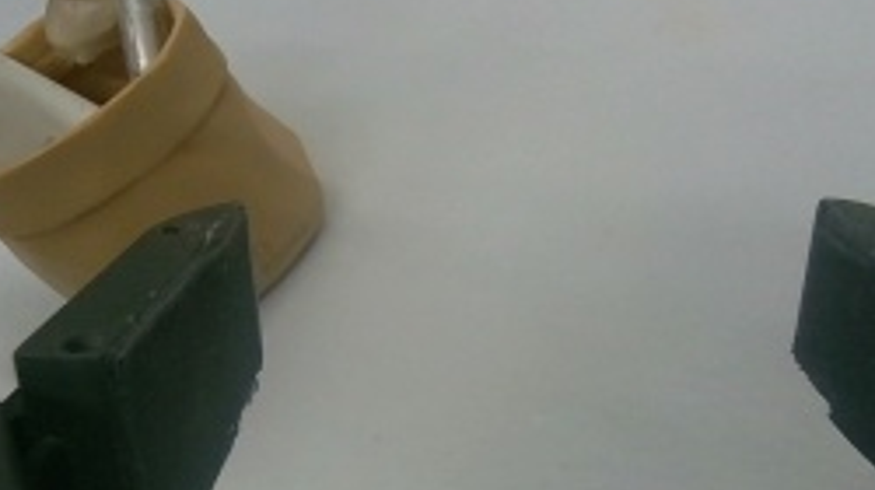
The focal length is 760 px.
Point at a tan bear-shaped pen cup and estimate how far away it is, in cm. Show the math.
Position in the image: (180, 148)
Edges: (33, 272), (229, 77)
Size in the image = sqrt((229 - 33)^2 + (272 - 77)^2) = 276 px
Real size ≈ 7.0 cm
Depth = focal length * real size / size in the image = 760 * 7.0 / 276 = 19.3 cm
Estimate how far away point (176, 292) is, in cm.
7.8
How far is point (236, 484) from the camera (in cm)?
19.0
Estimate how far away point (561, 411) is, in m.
0.180
